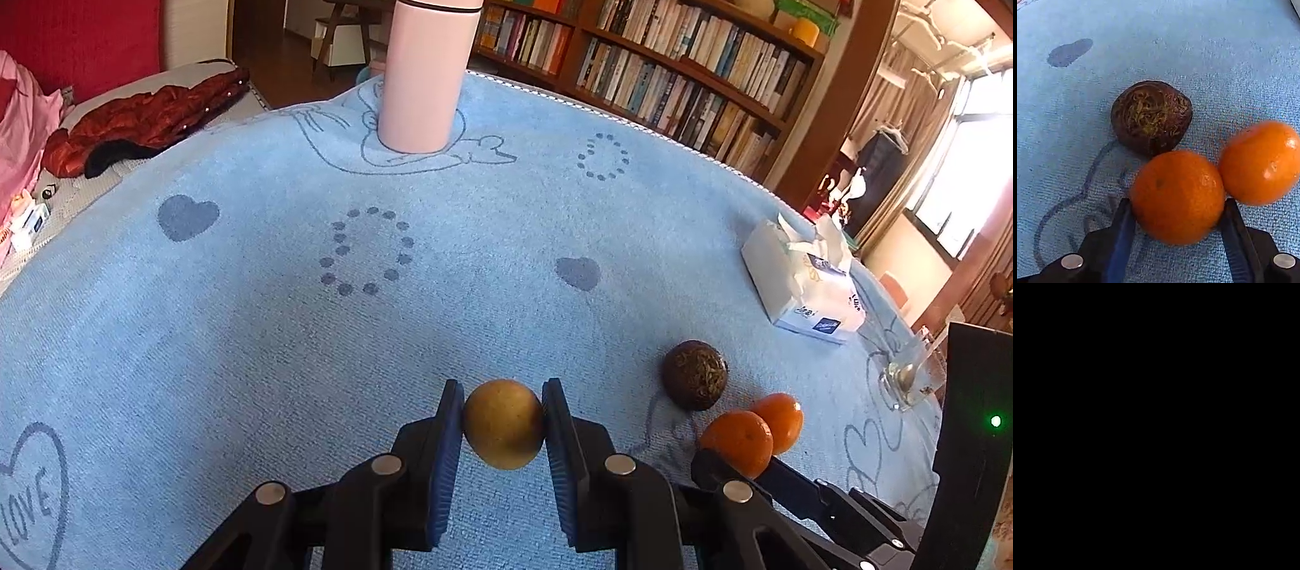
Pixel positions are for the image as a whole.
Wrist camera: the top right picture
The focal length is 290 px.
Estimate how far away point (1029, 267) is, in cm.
11.7
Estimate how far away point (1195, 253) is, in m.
0.119
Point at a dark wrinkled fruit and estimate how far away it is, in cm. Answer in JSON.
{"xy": [1152, 116], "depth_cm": 13.4}
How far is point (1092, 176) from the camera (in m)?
0.143
